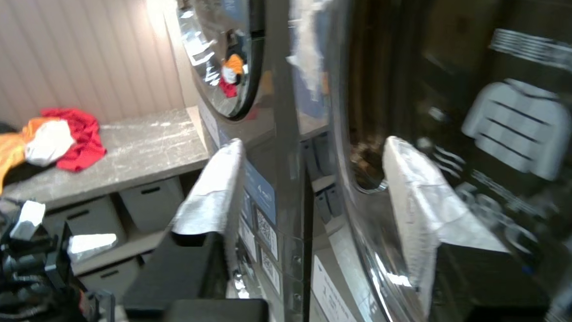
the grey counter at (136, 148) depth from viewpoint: 136.1 cm.
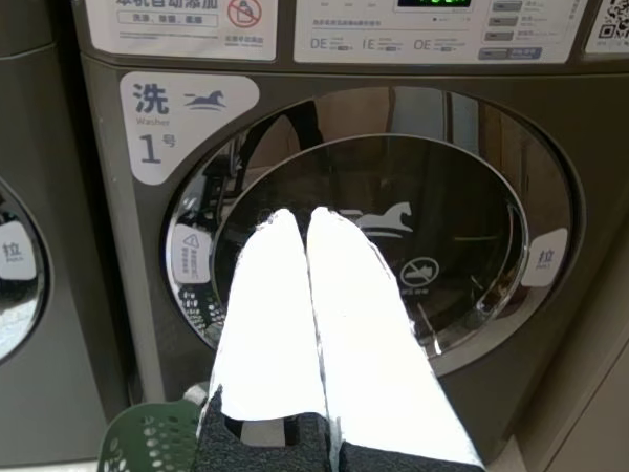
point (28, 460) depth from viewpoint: 126.5 cm.
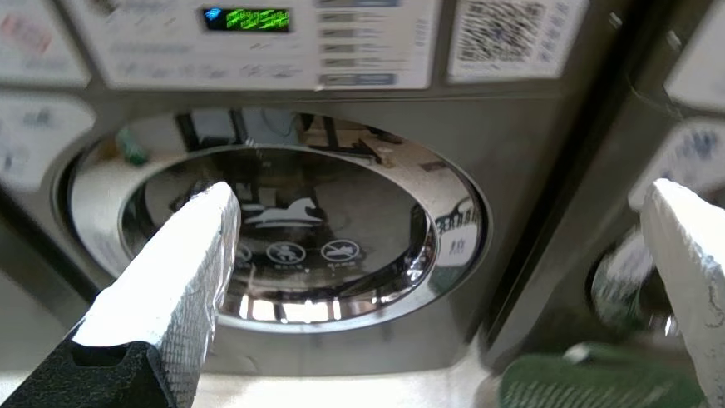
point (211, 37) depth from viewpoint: 45.7 cm.
